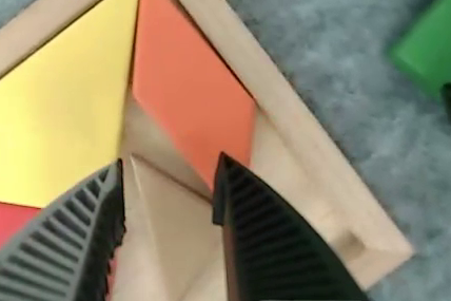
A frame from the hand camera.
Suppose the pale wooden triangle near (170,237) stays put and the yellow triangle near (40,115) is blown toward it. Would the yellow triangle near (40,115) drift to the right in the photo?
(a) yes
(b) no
a
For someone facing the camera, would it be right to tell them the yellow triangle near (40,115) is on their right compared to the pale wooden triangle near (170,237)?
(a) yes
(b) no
a
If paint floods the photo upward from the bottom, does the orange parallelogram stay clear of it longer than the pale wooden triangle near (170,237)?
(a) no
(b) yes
b
